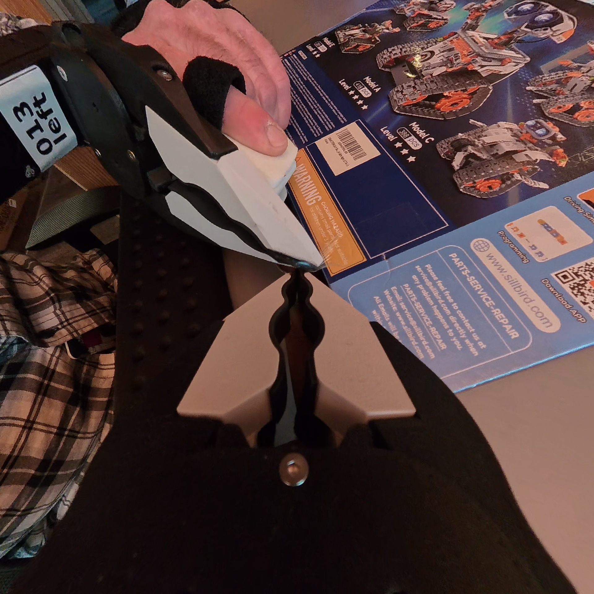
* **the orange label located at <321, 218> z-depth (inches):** 6
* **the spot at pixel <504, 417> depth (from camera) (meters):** 0.14
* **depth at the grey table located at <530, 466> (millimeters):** 131
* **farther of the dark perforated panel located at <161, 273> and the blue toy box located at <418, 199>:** dark perforated panel
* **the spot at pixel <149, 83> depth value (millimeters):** 103
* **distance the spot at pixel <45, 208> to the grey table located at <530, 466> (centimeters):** 275
